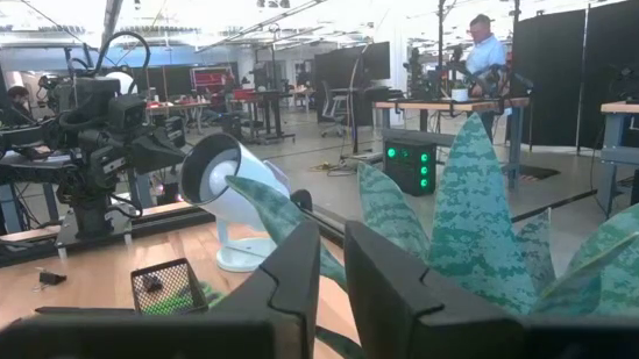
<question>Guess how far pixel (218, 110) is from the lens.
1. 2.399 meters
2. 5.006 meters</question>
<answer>2</answer>
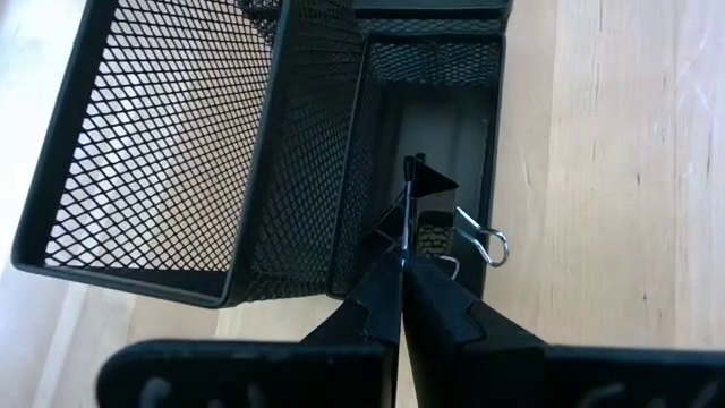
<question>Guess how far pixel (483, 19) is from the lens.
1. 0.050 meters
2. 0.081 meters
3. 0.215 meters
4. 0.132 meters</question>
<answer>4</answer>
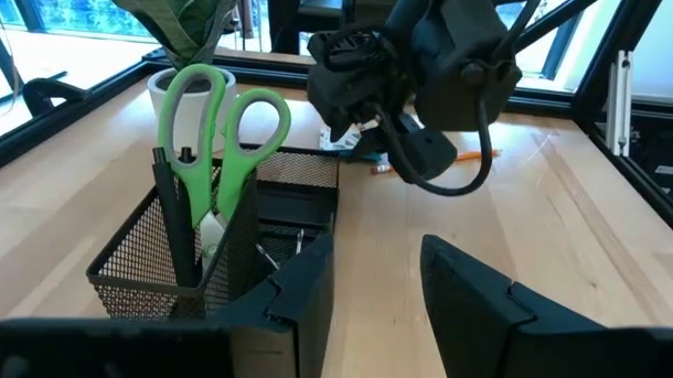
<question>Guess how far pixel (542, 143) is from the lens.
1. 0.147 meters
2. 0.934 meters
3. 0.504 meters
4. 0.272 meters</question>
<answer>3</answer>
